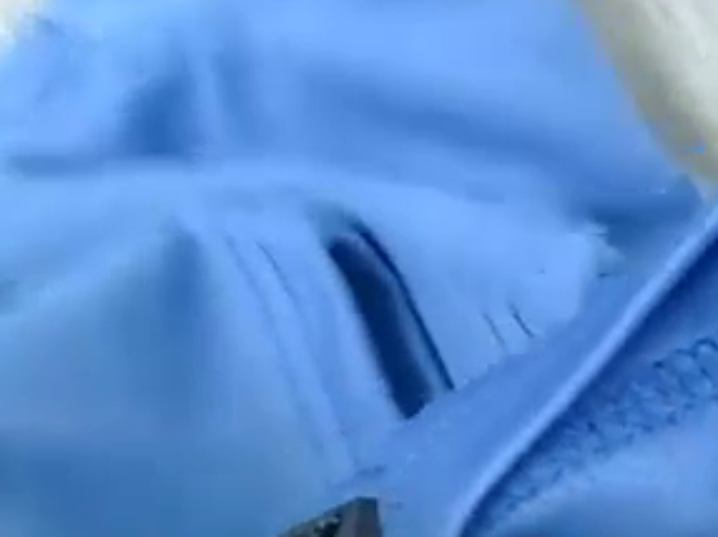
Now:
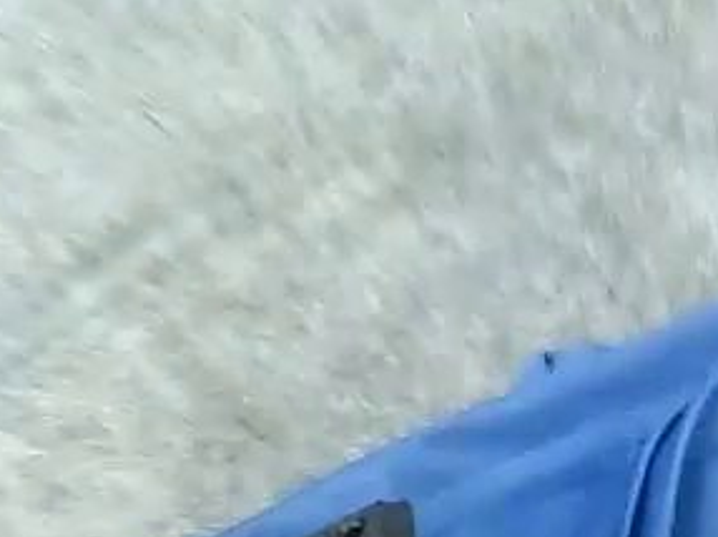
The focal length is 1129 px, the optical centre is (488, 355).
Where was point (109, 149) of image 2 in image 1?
out of view
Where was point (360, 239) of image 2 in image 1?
out of view
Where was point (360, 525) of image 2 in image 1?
on the gripper
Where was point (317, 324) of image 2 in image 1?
out of view
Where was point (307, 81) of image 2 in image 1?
out of view
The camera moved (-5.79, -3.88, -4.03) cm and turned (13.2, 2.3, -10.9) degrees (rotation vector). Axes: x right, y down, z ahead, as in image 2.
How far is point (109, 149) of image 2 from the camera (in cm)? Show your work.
Same point in image 1: out of view, so can't triangulate
Depth ~ 21.8 cm
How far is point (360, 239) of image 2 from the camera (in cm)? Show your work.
Same point in image 1: out of view, so can't triangulate
Depth ~ 21.9 cm
